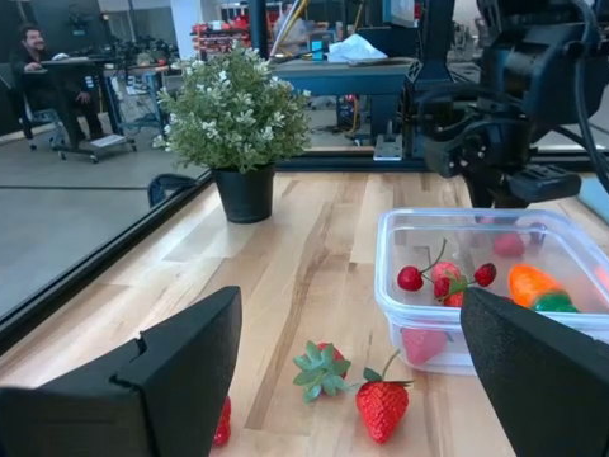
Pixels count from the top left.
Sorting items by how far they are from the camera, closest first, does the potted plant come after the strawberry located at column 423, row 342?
Yes.
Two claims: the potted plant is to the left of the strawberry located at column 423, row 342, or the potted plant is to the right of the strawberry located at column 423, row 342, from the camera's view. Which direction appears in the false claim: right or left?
Right.
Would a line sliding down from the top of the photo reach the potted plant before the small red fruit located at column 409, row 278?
Yes.
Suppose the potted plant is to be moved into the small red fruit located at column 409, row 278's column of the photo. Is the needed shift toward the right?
Yes.
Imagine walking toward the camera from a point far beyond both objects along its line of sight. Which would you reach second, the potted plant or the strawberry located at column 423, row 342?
The strawberry.
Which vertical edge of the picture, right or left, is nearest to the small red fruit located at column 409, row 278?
Right.
